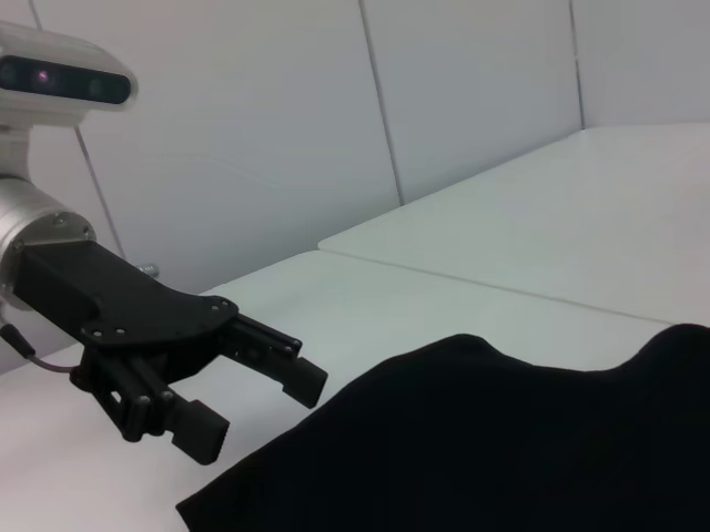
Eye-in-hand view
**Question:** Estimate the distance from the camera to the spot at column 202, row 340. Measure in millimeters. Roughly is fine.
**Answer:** Somewhere near 366mm.

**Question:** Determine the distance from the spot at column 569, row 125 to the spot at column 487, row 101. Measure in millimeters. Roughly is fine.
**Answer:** About 194mm apart.

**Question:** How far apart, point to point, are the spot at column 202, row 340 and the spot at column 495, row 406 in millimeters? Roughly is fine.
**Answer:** The distance is about 188mm.

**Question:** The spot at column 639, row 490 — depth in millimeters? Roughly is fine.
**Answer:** It's about 334mm away.

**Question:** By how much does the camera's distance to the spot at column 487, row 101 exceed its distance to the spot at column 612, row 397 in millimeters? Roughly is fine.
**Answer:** Depth difference is 683mm.

